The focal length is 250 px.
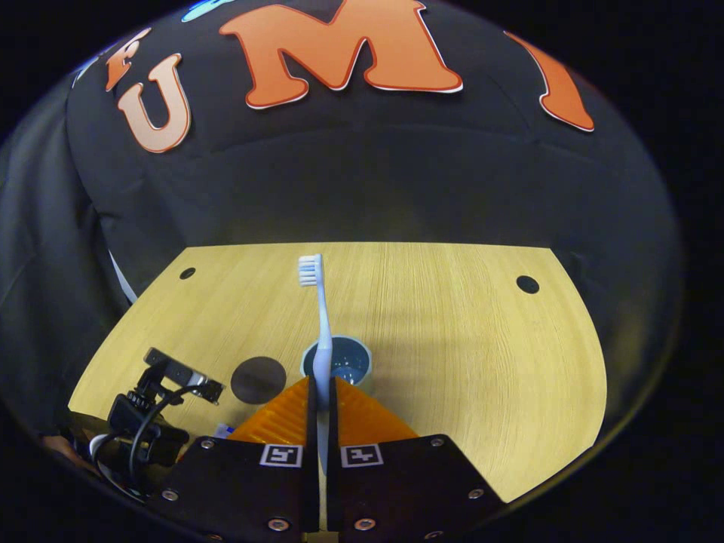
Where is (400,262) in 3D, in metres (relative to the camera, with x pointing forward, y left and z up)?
(0.498, -0.081, 0.022)

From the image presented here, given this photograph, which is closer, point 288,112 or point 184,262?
point 288,112

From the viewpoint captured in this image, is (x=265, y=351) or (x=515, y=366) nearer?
(x=515, y=366)

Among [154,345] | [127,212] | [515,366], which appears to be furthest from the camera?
[127,212]

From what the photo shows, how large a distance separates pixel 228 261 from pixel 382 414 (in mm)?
599

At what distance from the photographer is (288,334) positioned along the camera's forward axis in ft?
1.236

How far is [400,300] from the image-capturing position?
416mm

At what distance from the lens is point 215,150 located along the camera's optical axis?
363 mm

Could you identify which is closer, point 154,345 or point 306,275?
point 306,275

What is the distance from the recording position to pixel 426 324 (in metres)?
0.371

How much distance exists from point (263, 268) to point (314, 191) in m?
0.234

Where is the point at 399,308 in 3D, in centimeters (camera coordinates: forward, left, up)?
(40.3, -6.4, -7.0)

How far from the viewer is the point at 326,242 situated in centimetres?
55.8

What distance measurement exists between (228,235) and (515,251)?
28.51 inches

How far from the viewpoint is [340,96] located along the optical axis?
0.911 feet

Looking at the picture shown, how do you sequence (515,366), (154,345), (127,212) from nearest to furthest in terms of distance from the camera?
(515,366), (154,345), (127,212)

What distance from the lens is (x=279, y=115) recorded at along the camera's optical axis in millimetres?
308

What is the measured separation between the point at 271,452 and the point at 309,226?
506 mm

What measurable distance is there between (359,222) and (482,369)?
1.261 ft

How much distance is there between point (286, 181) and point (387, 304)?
320mm

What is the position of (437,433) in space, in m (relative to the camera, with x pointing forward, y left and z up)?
(0.226, -0.106, -0.220)

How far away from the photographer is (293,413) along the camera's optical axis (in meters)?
0.091

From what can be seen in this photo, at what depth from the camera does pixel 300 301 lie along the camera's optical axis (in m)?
0.436
